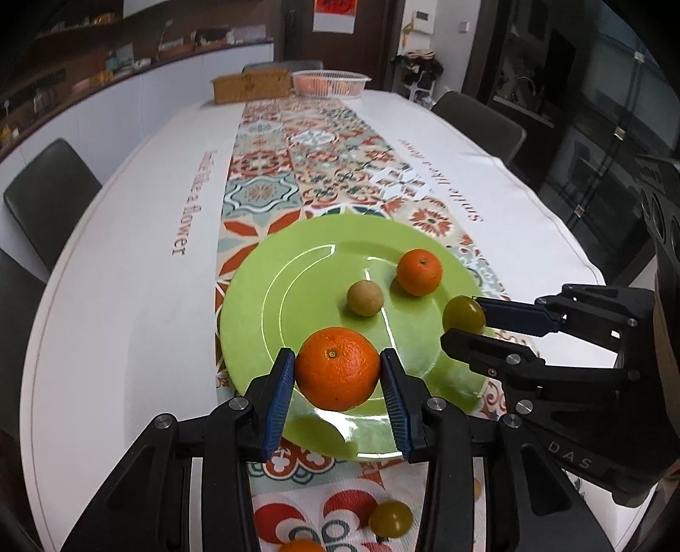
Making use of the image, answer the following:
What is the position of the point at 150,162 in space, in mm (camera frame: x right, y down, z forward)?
(-378, -256, 384)

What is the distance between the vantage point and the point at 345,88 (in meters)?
0.678

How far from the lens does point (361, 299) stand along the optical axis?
0.196 metres

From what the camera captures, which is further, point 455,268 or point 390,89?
point 390,89

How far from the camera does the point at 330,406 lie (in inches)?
4.25

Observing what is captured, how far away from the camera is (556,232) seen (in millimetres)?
345

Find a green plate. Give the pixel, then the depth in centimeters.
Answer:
(272, 306), 20.3 centimeters

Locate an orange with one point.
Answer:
(302, 546)

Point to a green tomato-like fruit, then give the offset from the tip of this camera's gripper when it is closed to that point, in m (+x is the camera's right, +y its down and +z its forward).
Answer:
(464, 317), offset (0.071, -0.019, 0.003)

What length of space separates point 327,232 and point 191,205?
0.197m

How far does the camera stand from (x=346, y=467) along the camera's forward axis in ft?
0.474

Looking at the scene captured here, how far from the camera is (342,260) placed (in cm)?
24.2

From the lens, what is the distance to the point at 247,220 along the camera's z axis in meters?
0.279

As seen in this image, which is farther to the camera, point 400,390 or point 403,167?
point 403,167

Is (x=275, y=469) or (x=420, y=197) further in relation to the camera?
(x=420, y=197)

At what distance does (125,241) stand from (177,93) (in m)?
1.648

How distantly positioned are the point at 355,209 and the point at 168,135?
56.8 cm

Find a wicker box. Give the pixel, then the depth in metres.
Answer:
(251,87), 0.617 metres

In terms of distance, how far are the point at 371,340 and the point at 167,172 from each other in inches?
17.12

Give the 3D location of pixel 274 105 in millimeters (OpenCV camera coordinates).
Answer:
(-180, -525, 600)

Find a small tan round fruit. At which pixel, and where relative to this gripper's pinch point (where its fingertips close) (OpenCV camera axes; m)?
(364,298), offset (0.021, -0.027, 0.066)

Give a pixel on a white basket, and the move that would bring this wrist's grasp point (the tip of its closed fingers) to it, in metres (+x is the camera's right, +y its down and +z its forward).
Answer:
[330,83], offset (-0.023, -0.697, 0.521)

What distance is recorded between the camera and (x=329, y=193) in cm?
31.9
